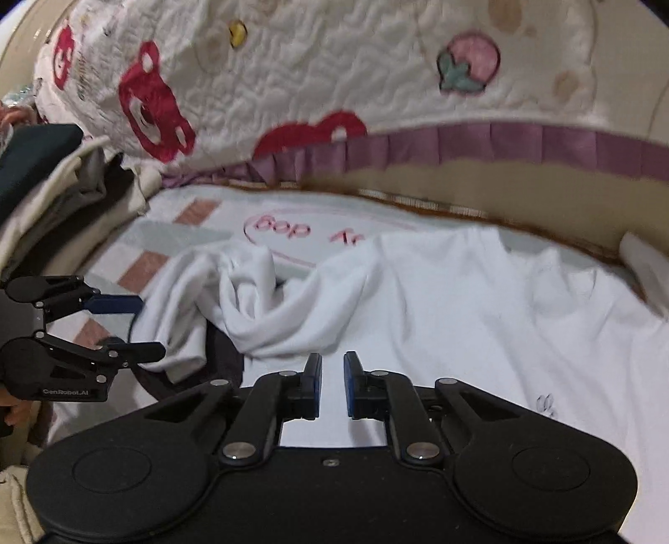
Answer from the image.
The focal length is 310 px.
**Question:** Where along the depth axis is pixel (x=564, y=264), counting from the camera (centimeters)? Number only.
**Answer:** 28.7

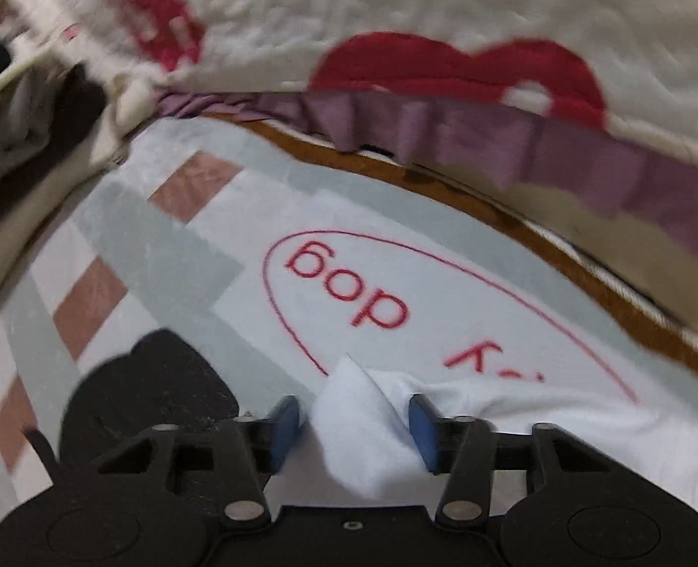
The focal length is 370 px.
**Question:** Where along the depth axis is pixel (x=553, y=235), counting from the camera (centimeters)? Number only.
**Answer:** 19.5

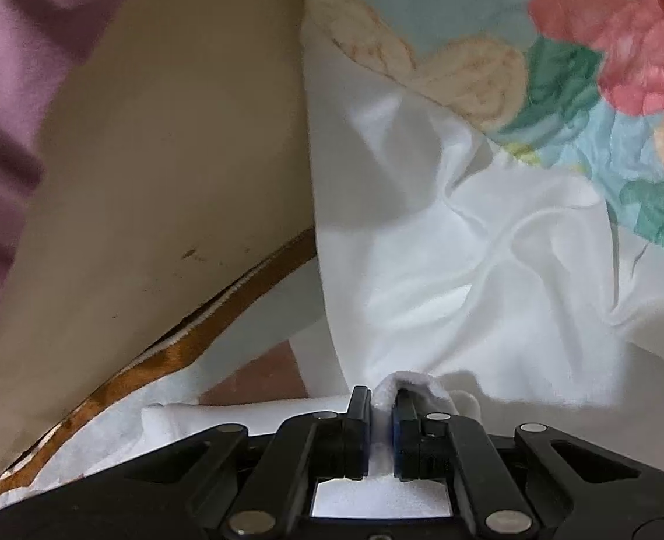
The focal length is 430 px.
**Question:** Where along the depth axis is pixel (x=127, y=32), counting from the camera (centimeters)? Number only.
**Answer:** 11.5

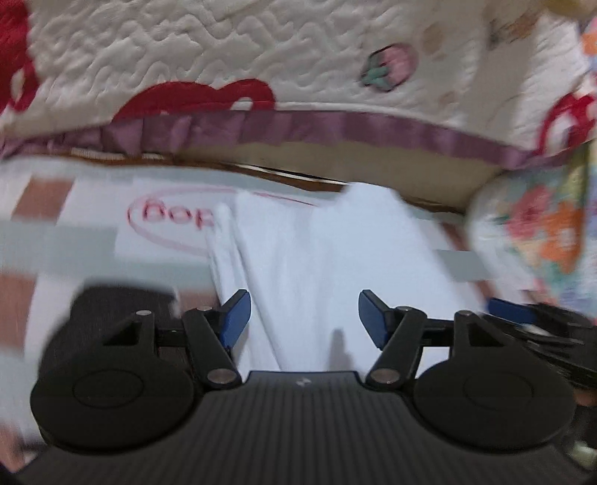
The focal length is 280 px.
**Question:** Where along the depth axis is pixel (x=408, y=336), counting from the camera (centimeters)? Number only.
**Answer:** 8.0

